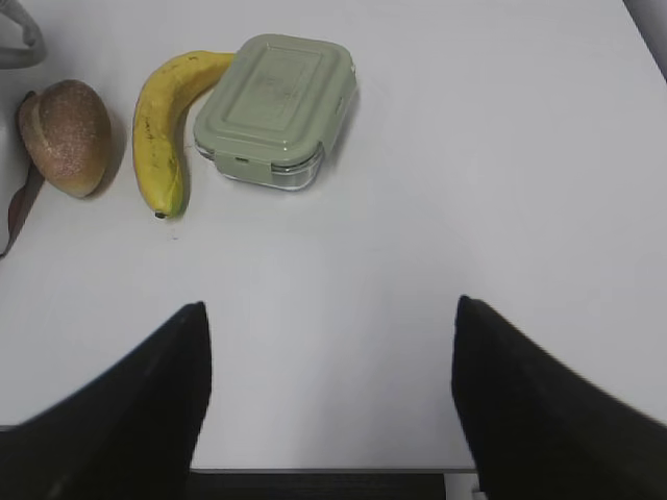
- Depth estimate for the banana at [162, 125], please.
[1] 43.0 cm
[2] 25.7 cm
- 1
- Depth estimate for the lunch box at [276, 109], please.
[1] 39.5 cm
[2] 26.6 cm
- 1
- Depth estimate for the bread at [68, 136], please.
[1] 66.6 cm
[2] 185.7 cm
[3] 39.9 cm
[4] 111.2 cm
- 3
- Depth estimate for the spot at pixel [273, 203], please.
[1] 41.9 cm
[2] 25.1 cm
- 1
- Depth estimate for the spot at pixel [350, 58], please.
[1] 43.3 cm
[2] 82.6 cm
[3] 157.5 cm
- 1
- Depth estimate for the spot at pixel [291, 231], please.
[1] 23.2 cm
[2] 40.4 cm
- 2
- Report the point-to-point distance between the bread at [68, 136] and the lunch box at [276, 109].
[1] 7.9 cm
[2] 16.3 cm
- 2
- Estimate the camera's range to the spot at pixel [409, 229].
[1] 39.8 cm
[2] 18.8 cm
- 1
